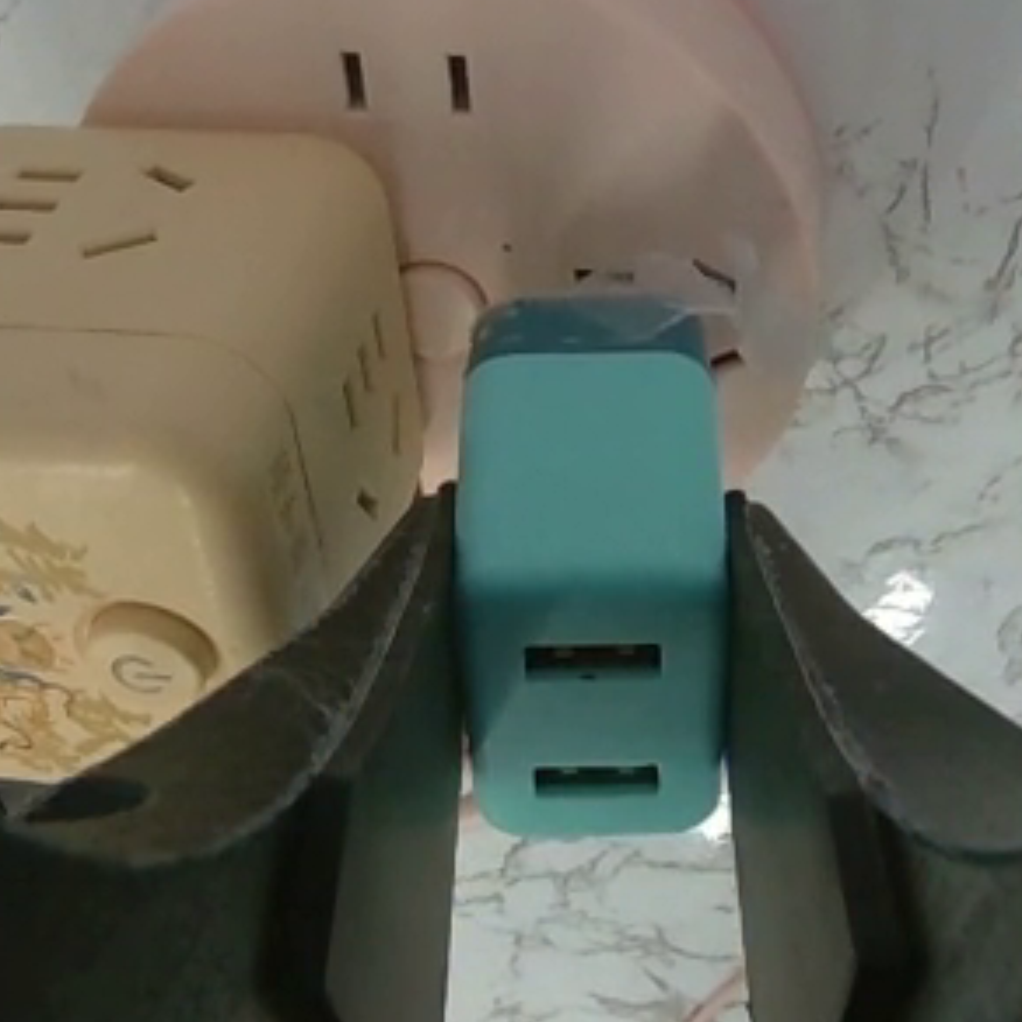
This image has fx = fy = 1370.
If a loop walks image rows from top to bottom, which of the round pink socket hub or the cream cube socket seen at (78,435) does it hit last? the cream cube socket
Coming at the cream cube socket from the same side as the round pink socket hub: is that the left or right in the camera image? right
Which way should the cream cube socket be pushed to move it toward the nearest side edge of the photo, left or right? left
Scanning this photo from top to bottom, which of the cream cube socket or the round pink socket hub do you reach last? the cream cube socket
